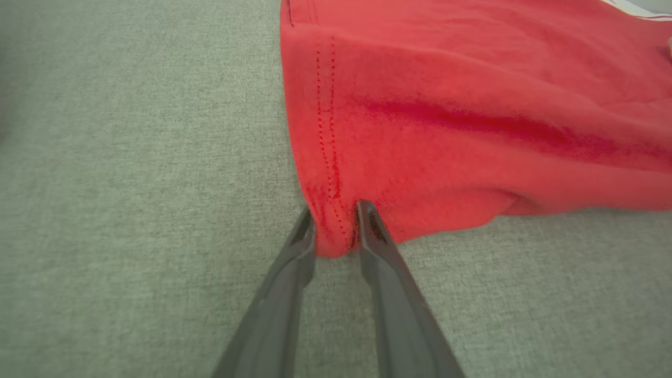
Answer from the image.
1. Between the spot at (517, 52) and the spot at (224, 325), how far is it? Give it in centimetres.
21.8 cm.
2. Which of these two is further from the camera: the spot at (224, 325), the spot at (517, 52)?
The spot at (517, 52).
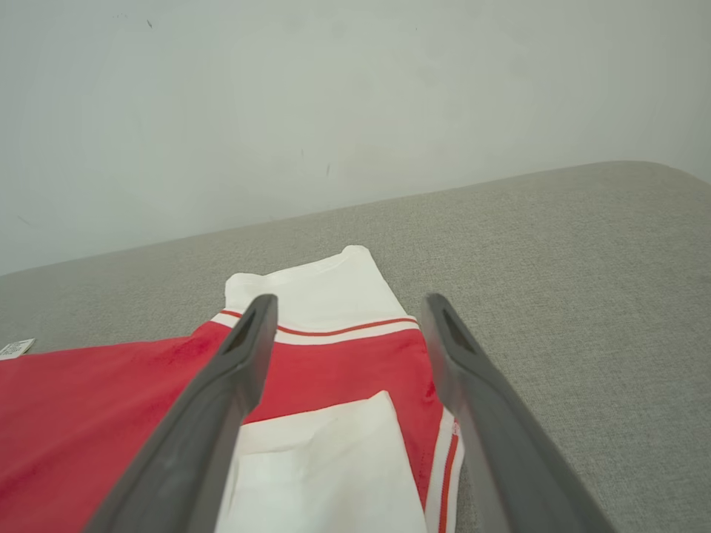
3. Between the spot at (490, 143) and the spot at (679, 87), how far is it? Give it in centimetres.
27.3 cm.
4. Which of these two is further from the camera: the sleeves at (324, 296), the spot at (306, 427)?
The sleeves at (324, 296).
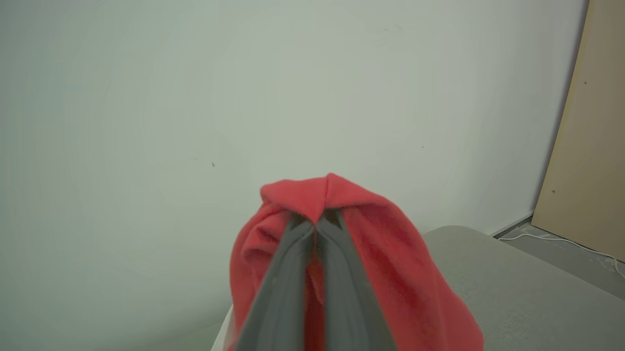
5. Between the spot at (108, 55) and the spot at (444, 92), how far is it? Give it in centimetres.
71.3 cm.
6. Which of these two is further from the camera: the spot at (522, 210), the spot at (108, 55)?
The spot at (522, 210).
